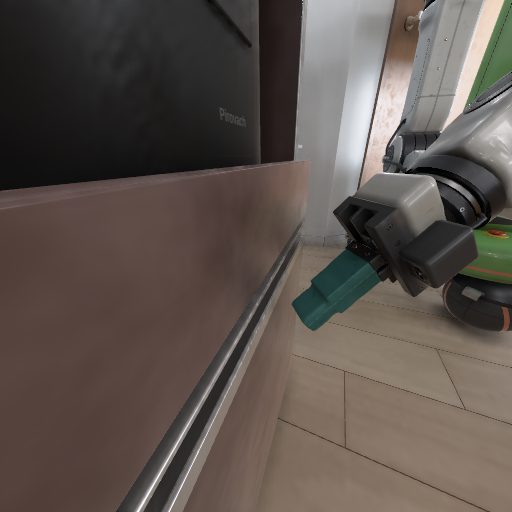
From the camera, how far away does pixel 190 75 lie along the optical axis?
0.286 ft

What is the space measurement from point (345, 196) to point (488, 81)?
54.1cm

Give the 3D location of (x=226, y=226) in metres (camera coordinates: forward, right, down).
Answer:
(0.079, -0.012, -0.012)

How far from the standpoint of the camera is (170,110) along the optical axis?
83 mm

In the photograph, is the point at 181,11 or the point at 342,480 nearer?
the point at 181,11

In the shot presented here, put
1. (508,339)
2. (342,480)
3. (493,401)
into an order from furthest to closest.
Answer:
(508,339), (493,401), (342,480)

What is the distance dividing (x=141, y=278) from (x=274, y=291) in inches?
5.29

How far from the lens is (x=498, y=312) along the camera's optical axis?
0.488 metres

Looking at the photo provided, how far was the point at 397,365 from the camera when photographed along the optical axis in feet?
1.575

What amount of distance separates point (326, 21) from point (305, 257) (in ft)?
3.095

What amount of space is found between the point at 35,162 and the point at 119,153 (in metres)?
0.025

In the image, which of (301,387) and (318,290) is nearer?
(318,290)

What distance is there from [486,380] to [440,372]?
0.090m

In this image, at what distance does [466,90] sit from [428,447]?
4.951 ft

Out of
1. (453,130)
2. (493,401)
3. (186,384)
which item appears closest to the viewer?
(186,384)

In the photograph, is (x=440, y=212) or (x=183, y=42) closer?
(x=183, y=42)

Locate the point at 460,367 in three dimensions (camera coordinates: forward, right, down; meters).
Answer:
(0.472, 0.498, 0.271)

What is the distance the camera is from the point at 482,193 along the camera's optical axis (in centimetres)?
12.9

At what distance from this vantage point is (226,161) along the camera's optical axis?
12.3cm

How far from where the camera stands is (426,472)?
0.318 m

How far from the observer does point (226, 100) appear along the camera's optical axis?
0.114 metres

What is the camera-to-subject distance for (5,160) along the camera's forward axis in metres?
0.062

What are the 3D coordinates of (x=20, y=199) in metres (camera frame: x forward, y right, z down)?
(0.027, -0.033, -0.008)
